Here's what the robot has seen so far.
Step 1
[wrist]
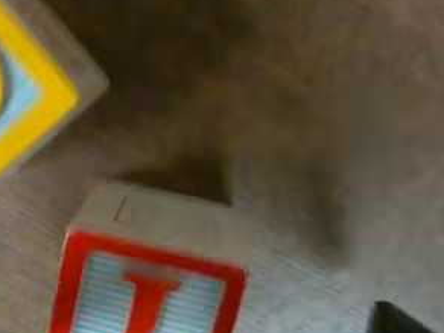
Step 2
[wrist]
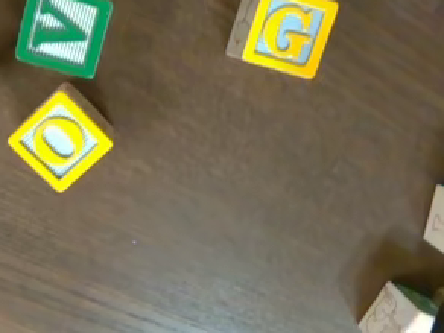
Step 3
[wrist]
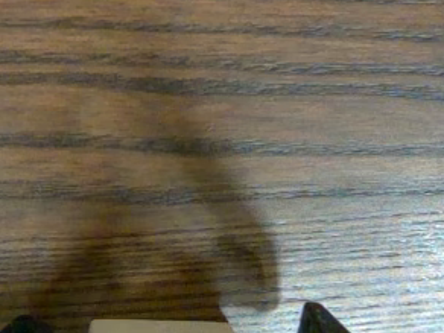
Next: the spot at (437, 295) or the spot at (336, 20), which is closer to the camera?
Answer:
the spot at (336, 20)
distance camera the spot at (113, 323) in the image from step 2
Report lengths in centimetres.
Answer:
24.8 centimeters
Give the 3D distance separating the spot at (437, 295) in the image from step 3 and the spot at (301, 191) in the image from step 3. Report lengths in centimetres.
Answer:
4.2 centimeters
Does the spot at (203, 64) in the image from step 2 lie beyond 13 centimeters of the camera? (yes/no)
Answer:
yes
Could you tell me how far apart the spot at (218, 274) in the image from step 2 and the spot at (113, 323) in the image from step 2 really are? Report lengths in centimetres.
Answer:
5.9 centimeters
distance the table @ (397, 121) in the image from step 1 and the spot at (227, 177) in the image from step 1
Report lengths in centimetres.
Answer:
3.7 centimeters
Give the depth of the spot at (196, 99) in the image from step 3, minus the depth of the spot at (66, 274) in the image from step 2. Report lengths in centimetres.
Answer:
-14.4 centimeters
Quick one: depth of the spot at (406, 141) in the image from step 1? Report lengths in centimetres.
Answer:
10.8 centimeters
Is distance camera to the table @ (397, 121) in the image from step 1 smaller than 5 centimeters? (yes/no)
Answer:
no
